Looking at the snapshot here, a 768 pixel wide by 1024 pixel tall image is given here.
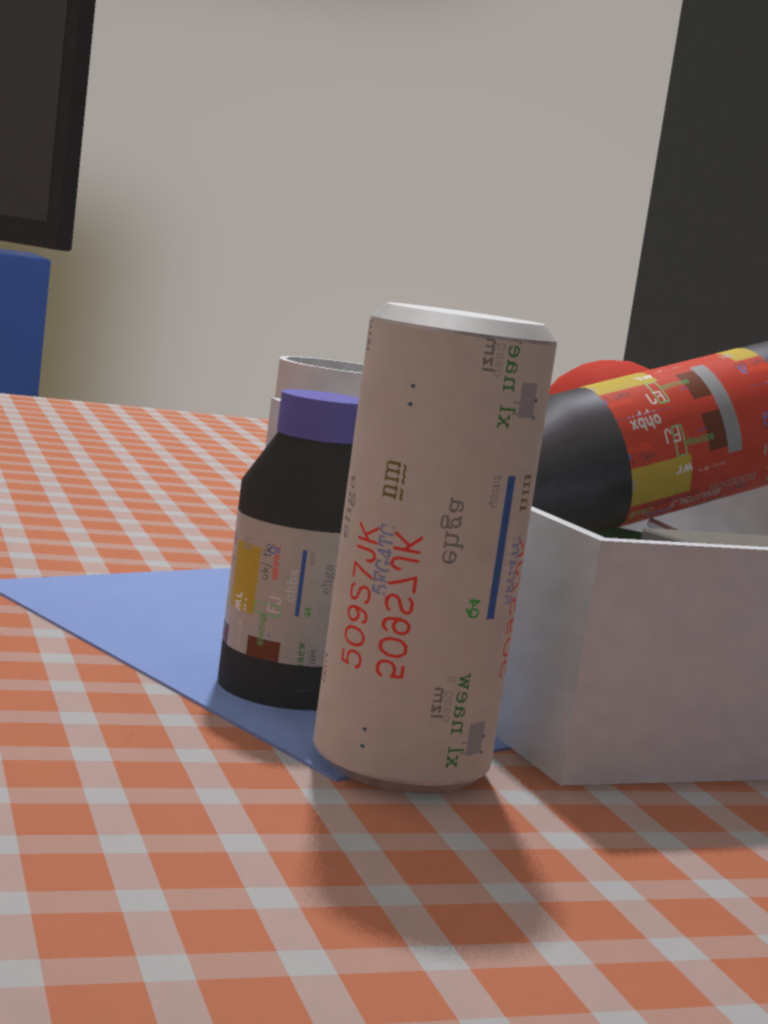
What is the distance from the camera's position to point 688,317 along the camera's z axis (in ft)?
17.397

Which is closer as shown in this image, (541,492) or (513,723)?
(513,723)

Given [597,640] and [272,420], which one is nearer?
[597,640]

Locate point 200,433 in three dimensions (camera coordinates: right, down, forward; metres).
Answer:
(-0.141, -0.060, 1.091)

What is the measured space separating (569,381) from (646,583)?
8.80 inches

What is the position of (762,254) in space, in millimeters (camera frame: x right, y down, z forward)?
(1305, -888, 4907)

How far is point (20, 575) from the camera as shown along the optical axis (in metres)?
0.587

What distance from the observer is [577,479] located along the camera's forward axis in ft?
1.743

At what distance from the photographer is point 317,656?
1.502 ft

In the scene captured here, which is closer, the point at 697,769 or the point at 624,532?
the point at 697,769

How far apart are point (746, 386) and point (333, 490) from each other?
19.2cm

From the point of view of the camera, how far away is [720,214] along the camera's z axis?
5154mm

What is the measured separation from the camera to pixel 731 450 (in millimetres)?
548

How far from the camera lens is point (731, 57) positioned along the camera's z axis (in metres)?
5.153

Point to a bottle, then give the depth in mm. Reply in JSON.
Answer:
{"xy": [656, 441], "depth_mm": 537}

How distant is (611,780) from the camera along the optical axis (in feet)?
1.415

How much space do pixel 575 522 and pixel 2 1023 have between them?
0.328m

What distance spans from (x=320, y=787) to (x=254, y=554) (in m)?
0.089
